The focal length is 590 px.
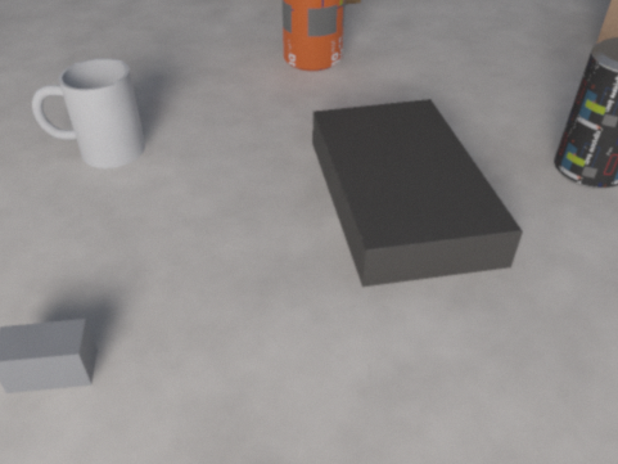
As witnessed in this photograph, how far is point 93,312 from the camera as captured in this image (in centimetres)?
44.4

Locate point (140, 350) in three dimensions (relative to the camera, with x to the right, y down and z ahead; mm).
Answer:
(-123, 86, 418)

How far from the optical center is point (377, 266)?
453 mm

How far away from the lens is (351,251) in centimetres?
49.0

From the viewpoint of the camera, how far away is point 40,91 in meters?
0.555

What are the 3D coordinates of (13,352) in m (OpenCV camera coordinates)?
(-0.193, 0.079, 0.372)

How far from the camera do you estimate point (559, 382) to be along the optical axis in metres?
0.404

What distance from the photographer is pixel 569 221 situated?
0.528 meters

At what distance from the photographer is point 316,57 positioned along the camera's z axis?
72.3cm

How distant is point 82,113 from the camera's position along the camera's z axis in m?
0.544

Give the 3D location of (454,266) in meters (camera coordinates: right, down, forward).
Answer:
(0.114, 0.028, 0.470)

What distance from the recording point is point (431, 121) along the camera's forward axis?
0.575 metres
